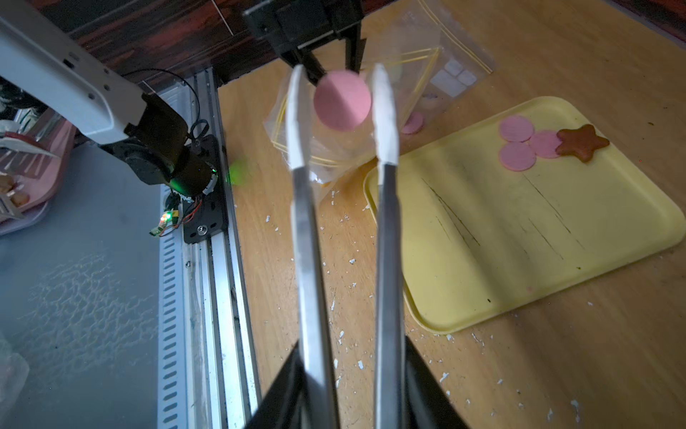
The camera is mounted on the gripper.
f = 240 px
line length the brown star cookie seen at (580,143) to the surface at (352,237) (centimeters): 31.3
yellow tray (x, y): (520,260)
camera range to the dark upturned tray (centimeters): dark upturned tray not visible
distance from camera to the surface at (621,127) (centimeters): 31.5
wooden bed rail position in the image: wooden bed rail not visible
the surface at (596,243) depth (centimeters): 26.8
